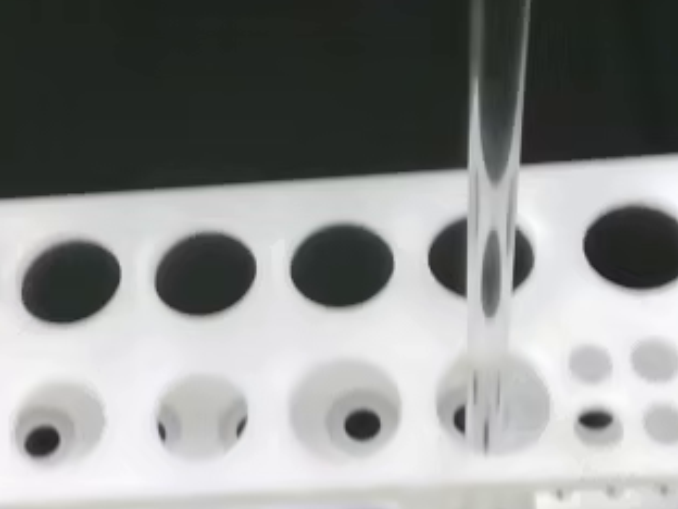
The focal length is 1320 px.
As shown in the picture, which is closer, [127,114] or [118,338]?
[118,338]

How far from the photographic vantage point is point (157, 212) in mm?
283

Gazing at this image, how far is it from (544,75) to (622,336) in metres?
0.16

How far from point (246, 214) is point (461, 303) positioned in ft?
0.16

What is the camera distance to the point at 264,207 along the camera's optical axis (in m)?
0.28

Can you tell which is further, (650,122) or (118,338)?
(650,122)

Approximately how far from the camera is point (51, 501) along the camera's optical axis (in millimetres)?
251

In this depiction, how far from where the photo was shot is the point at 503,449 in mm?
252

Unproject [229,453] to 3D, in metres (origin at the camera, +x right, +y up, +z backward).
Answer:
(-0.021, -0.038, -0.253)

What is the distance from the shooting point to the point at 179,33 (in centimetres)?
42.0

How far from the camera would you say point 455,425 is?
0.844ft

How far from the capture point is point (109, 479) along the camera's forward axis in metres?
0.25

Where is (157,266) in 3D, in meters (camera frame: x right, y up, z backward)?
(-0.038, -0.002, -0.276)

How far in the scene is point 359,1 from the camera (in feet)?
1.39

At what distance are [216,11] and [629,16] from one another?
127 mm

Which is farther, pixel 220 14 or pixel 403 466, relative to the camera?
pixel 220 14

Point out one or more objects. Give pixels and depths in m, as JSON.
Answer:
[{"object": "rod", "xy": [500, 140], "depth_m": 0.198}]

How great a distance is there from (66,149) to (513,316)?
18.5cm
